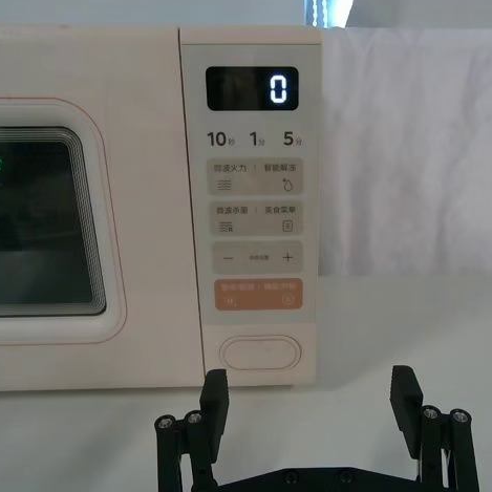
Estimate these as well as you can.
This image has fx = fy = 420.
What is the distance between the orange key at (259, 295) and the button at (259, 353), measured point to point? A rough figure will do. Reply in plain English.
The orange key at (259, 295) and the button at (259, 353) are 0.05 metres apart.
For my depth test, please say which of the display at (251, 89) and the button at (259, 353) is the farther object. Reply in plain English.
Seen from the camera, of the display at (251, 89) and the button at (259, 353) the further one is the button.
Estimate the distance from the camera to the orange key at (259, 295). A rough figure will do. Reply in plain English.
The z-distance from the camera to the orange key at (259, 295) is 0.28 metres.
What would a ruler say the orange key at (259, 295) is, lengthwise? A rough figure will do. Reply in plain English.
Measured end to end, the orange key at (259, 295) is approximately 0.06 metres.
